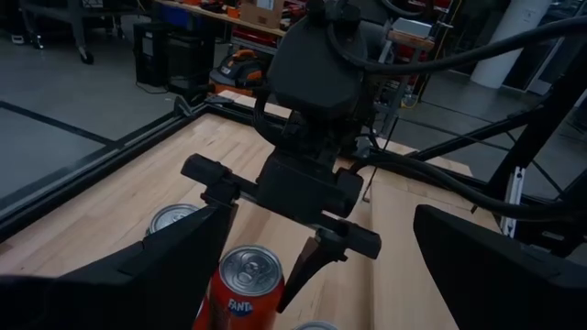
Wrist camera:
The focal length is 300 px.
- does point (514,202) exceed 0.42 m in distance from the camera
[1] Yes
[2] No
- [1]
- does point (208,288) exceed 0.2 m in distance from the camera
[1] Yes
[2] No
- [1]
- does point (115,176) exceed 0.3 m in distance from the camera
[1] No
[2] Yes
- [2]
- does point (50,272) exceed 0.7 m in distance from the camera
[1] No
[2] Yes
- [1]
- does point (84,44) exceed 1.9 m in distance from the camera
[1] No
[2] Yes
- [2]
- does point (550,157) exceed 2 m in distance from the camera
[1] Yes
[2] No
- [1]
